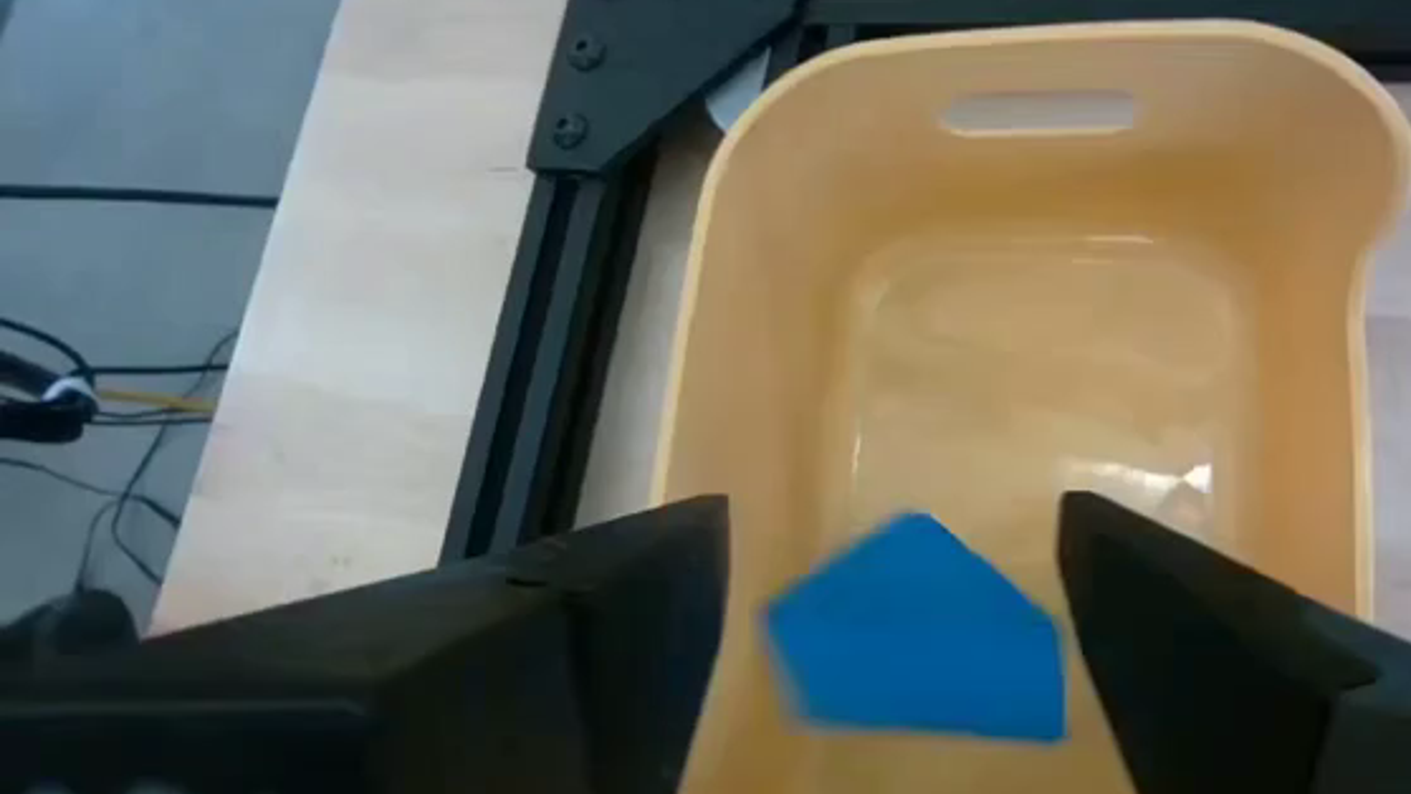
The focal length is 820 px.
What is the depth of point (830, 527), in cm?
17.9
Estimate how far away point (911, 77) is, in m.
0.14
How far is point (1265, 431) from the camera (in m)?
0.16
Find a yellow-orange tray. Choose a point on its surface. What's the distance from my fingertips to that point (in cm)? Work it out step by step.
Where the fingertips would meet: at (893, 533), depth: about 11.0 cm
Yellow-orange tray: at (1290, 228), depth: about 14.1 cm
Forward = object depth - fingertip depth = 14.1 - 11.0 = 3.1 cm
Right of the fingertips: about 7.2 cm
Down from the fingertips: about -4.7 cm
Total distance = sqrt(forward^2 + right^2 + down^2) = sqrt(3.1^2 + 7.2^2 + (-4.7)^2) = 9.1 cm
